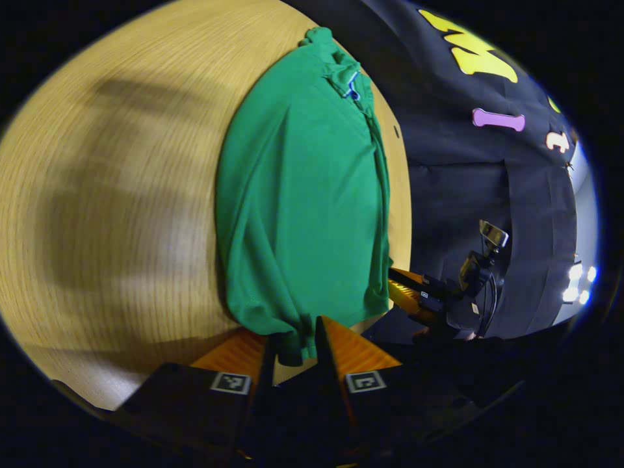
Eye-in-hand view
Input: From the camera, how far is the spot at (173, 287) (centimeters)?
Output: 7.7 cm
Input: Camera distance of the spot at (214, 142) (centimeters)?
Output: 9.3 cm
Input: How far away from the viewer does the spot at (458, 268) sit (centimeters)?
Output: 97.8 cm
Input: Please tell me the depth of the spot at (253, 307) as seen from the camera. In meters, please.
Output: 0.108 m
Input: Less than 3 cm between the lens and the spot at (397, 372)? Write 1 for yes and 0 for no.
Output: 0
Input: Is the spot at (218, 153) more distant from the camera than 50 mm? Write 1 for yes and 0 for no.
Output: 1
